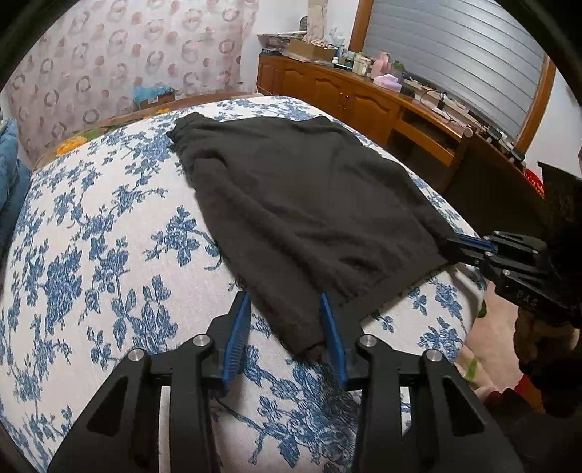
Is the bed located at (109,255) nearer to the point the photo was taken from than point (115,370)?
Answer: No
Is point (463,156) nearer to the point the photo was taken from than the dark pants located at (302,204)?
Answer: No
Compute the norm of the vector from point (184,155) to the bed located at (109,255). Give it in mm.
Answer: About 118 mm apart.
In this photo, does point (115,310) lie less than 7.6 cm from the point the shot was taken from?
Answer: No
